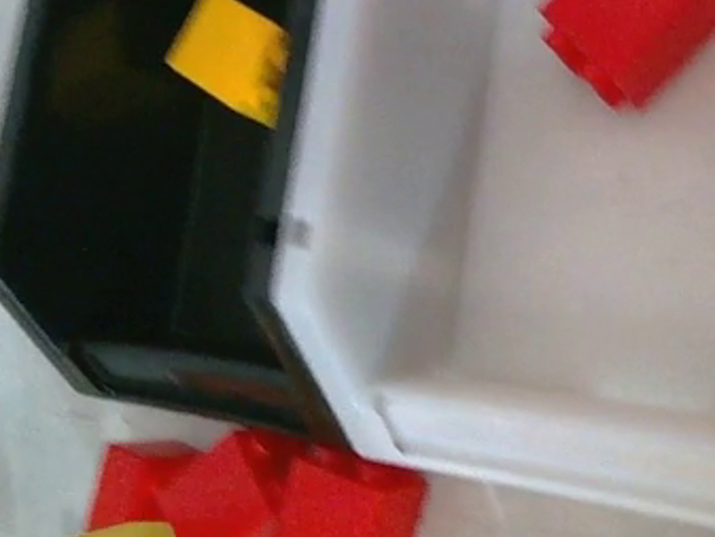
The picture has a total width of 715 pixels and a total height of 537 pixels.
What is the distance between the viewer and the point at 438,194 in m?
0.249

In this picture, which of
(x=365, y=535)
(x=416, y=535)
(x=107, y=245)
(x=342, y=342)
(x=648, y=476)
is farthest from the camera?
(x=107, y=245)

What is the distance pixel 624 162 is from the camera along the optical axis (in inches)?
9.46

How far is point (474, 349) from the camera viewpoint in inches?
10.20

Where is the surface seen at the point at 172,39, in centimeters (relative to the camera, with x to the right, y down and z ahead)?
(-6.8, -8.5, 31.9)

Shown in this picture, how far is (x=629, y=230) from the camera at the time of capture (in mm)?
237

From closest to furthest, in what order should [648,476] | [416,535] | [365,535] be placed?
[648,476], [365,535], [416,535]

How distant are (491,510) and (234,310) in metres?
0.121

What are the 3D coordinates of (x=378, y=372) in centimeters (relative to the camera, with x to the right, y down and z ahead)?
(0.6, 2.8, 22.9)

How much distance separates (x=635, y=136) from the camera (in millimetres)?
239

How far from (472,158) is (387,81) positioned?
54mm

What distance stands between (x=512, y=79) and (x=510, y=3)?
1.05 inches

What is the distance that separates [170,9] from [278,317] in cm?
15.9

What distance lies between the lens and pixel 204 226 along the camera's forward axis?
0.330 metres

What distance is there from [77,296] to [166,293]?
3.8cm

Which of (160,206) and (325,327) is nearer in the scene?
(325,327)

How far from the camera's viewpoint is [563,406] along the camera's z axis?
8.11 inches

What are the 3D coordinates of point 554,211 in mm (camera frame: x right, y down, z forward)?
(61, -18, 251)

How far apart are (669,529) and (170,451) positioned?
174 mm

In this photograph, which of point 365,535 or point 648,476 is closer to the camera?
point 648,476

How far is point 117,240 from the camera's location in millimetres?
308

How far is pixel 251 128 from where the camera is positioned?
1.062ft

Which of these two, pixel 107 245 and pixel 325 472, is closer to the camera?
pixel 325 472
